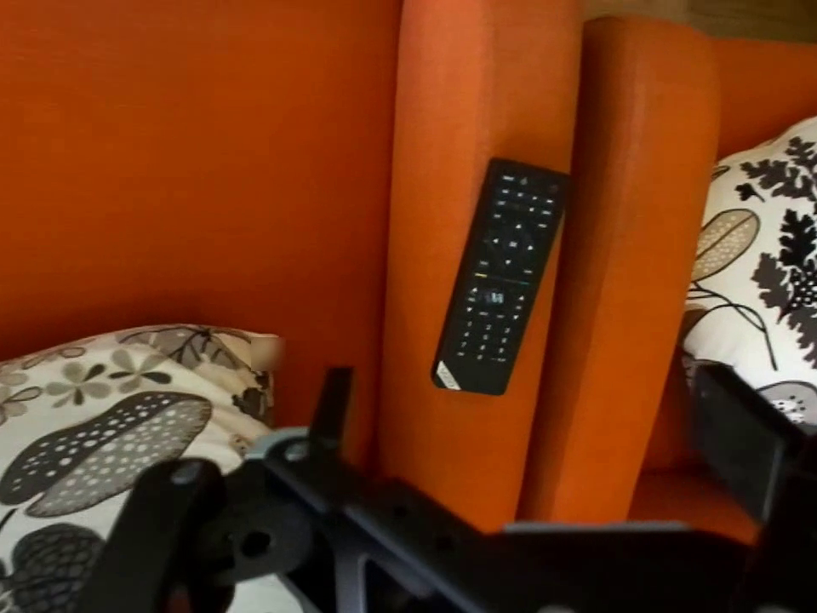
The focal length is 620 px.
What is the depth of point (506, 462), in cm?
51.6
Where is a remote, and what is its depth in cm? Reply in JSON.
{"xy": [524, 190], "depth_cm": 40.2}
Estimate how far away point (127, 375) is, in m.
0.509
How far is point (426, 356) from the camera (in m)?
0.507
